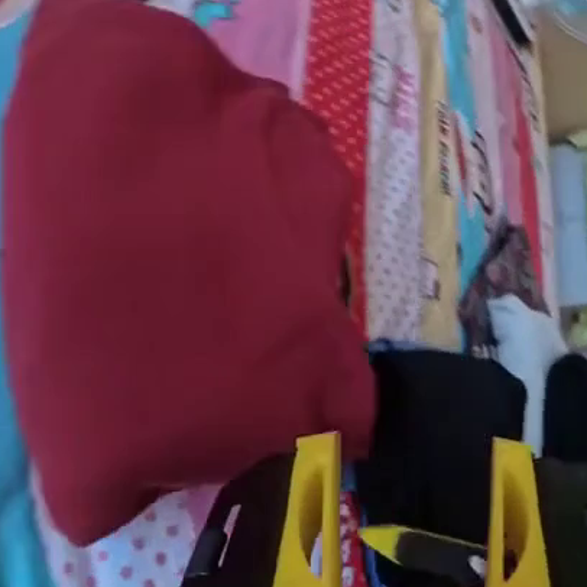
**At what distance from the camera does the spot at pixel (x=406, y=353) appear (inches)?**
13.8 inches.

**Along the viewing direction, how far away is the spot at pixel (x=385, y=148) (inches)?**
17.8 inches.

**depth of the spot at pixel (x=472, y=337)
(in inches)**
20.5 inches.

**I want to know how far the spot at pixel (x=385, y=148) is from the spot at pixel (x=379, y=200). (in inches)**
2.7 inches.

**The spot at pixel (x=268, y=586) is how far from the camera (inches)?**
2.6 inches.

